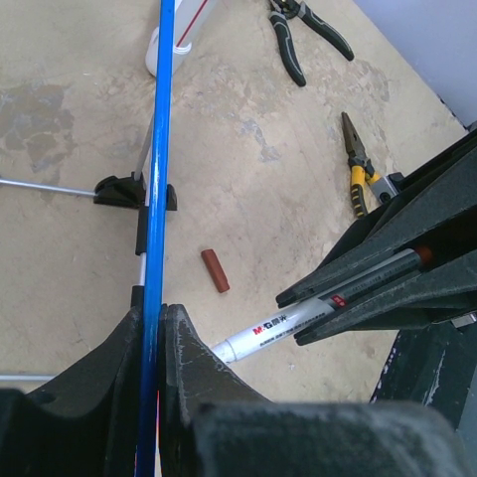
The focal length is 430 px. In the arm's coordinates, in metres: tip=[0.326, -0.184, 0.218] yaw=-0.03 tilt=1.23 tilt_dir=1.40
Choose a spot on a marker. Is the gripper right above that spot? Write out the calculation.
Marker: at (299, 315)
Where the gripper would land: (67, 361)
Error right in the image ≈ 0.057 m
Error up in the image ≈ 0.002 m
Image right, in the arm's axes = (cos(yaw), sin(yaw)) = (cos(-0.03), sin(-0.03)) = (1.000, -0.030)
Image up, in the arm's axes = (-sin(yaw), cos(yaw)) = (0.030, 1.000)
Move = error right × image right + error up × image up = 0.057 × (1.000, -0.030) + 0.002 × (0.030, 1.000) = (0.057, 0.000) m
Goal = tip + move = (0.326, -0.184) + (0.057, 0.000) = (0.383, -0.184) m
Distance to move = √(0.057² + 0.000²) = 0.057 m
Lined up (within 0.02 m)? 0.057 ≥ 0.02, so no
